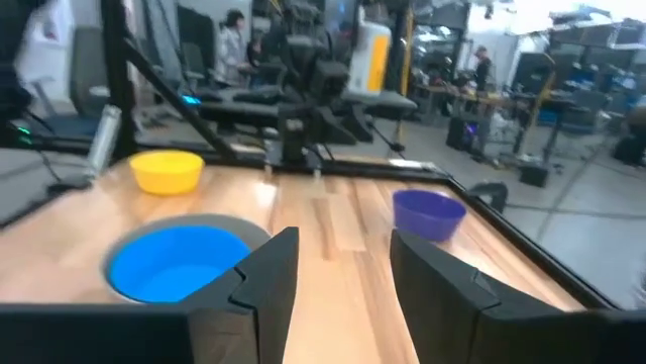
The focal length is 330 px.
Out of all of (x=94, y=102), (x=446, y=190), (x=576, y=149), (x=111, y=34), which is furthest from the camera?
(x=576, y=149)

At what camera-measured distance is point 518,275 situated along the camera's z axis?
1.464ft

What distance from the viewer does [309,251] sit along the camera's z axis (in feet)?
1.469

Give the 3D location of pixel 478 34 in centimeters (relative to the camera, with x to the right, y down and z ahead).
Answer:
(205.0, -192.1, 418.5)

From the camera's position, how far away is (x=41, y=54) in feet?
11.434

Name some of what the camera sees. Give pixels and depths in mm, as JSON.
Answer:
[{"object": "grey bowl", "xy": [237, 232], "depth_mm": 383}]

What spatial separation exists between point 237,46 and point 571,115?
410.1cm

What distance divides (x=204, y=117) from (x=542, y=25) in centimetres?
444.1

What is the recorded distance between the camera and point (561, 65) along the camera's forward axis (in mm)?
3870

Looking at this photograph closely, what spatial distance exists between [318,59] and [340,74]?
2.23 inches

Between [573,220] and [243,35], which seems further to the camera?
[243,35]

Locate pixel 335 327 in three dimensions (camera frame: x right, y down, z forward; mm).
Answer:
(15, 142, 325)

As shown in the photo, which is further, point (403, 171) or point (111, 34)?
point (403, 171)

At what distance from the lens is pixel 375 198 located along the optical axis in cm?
65.4

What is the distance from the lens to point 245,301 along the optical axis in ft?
0.194

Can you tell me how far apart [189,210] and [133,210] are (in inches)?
3.14

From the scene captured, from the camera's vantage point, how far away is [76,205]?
1.613 feet

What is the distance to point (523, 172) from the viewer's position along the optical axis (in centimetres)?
374.3
